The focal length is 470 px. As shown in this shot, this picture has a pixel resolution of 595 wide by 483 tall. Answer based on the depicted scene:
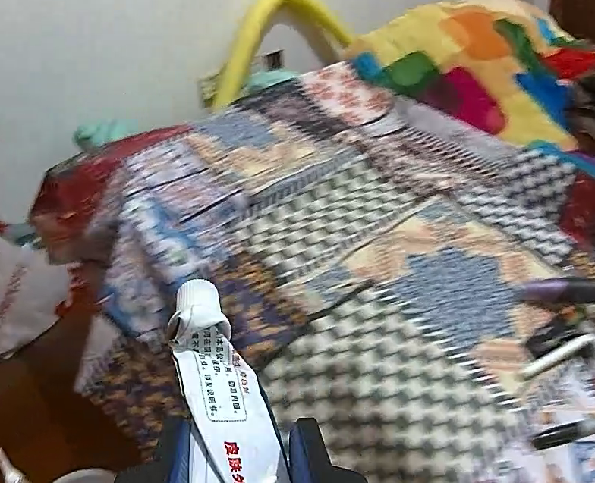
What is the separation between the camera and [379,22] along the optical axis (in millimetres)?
1660

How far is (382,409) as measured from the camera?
1.121ft

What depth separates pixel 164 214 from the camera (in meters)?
0.472

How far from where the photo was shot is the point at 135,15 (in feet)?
3.562

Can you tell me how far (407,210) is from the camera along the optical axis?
531 millimetres

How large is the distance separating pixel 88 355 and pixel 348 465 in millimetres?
302

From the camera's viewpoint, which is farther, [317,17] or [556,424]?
[317,17]

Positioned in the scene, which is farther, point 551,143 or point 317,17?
point 317,17

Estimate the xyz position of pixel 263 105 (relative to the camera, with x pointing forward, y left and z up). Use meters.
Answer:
(0.752, 0.051, 0.227)

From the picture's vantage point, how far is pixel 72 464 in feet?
2.414

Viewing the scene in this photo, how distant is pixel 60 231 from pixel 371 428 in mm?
558

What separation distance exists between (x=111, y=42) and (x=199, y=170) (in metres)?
0.792

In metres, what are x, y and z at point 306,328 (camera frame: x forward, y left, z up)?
(0.404, -0.009, -0.076)

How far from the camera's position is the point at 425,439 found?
1.048 ft

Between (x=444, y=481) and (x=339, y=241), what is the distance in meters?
0.266

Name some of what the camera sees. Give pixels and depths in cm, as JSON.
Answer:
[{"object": "crumpled white ointment tube", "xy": [225, 461], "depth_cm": 10.4}]

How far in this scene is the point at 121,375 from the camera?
1.520 ft

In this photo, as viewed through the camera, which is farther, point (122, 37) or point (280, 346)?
point (122, 37)
